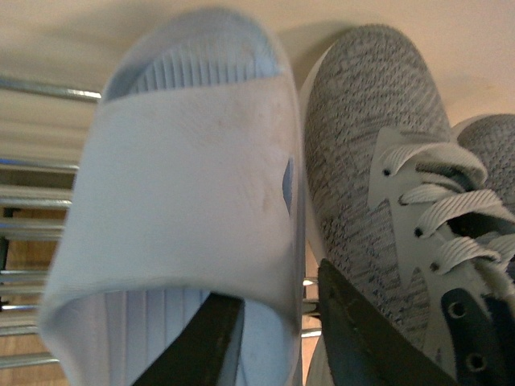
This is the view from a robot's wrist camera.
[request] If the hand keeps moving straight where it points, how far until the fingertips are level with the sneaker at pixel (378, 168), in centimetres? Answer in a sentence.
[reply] Looking down the gripper's axis, the fingertips are behind the sneaker at pixel (378, 168) by 4.6 centimetres.
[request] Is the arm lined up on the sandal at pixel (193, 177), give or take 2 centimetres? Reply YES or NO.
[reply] NO
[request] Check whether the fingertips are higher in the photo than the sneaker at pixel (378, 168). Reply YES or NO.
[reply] NO.
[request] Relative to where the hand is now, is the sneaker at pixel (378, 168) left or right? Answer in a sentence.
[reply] To line up with the sneaker at pixel (378, 168), the gripper must shift right.
